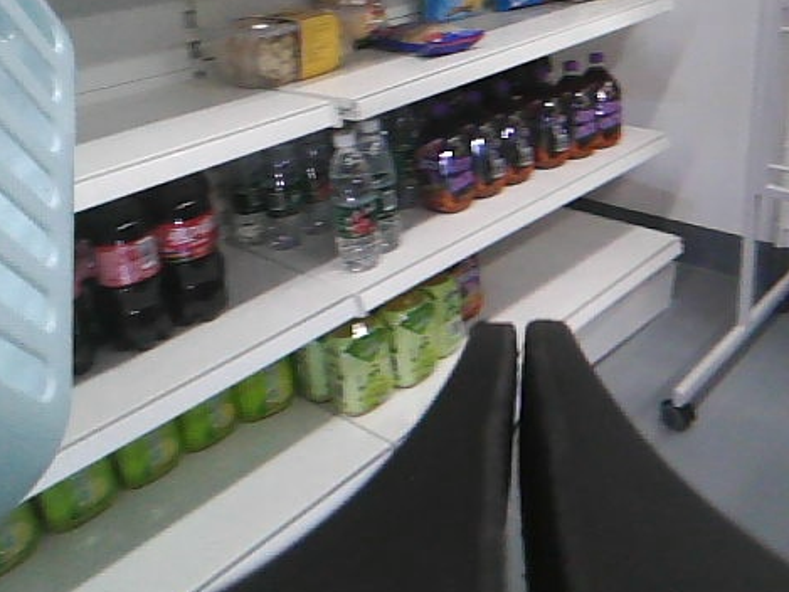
The TCP must translate sideways to align with the basket, by 12.2 centimeters left.
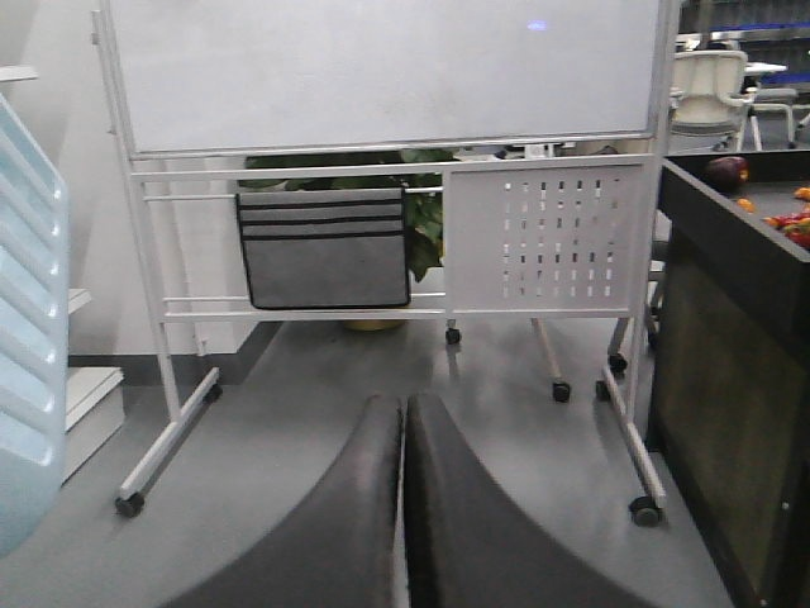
The TCP must translate sideways to align with the basket, by 13.8 centimeters left.
